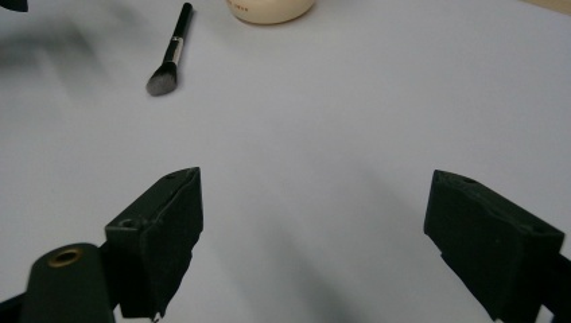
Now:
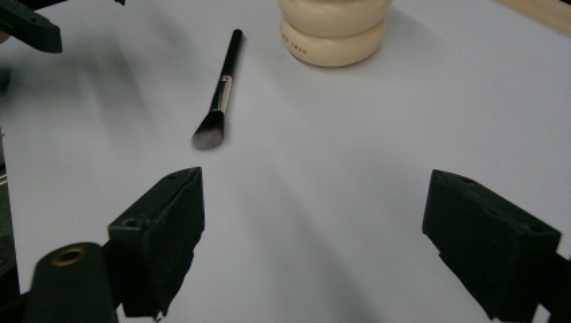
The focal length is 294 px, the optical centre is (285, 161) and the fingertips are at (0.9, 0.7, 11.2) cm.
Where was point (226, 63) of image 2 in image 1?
[177, 28]
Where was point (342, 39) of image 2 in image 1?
out of view
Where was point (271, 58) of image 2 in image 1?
[218, 23]
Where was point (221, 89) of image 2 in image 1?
[173, 47]
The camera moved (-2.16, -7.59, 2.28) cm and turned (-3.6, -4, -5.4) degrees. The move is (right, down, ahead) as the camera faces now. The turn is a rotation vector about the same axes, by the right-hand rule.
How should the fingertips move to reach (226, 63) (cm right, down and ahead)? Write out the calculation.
Match in image 1: (177, 28)
Lens distortion: small
Without the rotation = (177, 28) rotated by (3.6, 4, 5.4) degrees = (211, -1)
Shift in y = -1 - 63 = -64 px
Pixels from centre = -1 - 161 = -162 px
Depth = (focal length × move down - pixels from centre × move ahead) / shift = (294 × (-7.59) - (-162) × 2.28) / (-64) = (-2231.46 - (-369.36)) / (-64) = -1862.1 / (-64) = 29.1 cm
Right of the camera = (x - centre x) × depth / focal length = (226 - 285) × 29.1 / 294 = -5.8 cm
Down from the camera = (y - centre y) × depth / focal length = (63 - 161) × 29.1 / 294 = -9.7 cm
From the fingertips = (right, down, depth) - fingertips = (-5.8, -9.7, 29.1) - (0.9, 0.7, 11.2) = (-6.7, -10.4, 17.9) cm
Between the fingers? no
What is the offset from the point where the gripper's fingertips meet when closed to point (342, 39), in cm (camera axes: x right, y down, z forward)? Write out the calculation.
Match in image 1: out of view, so can't triangulate
Estimated depth ≈ 25.5 cm
Right of the camera = (x - centre x) × depth / focal length = (342 - 285) × 25.5 / 294 = 4.9 cm
Down from the camera = (y - centre y) × depth / focal length = (39 - 161) × 25.5 / 294 = -10.6 cm
From the fingertips = (right, down, depth) - fingertips = (4.9, -10.6, 25.5) - (0.9, 0.7, 11.2) = (4.0, -11.3, 14.3) cm
Between the fingers? no
